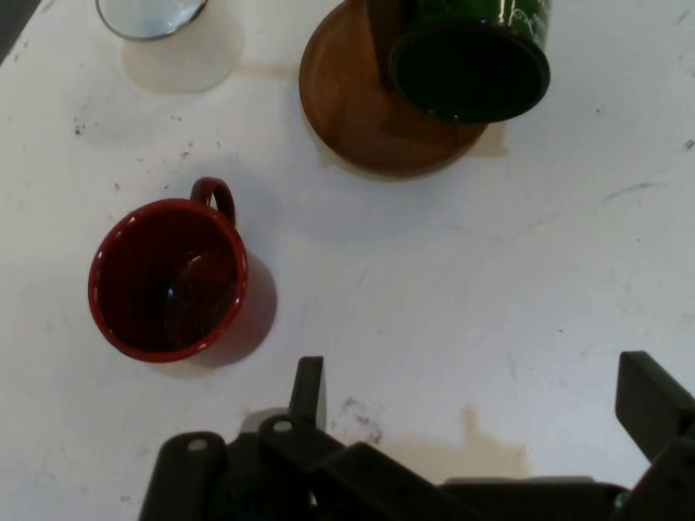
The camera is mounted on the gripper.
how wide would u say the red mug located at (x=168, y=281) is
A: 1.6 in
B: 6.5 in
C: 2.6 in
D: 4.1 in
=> D: 4.1 in
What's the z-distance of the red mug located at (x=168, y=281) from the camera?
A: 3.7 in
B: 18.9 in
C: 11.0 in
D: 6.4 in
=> B: 18.9 in
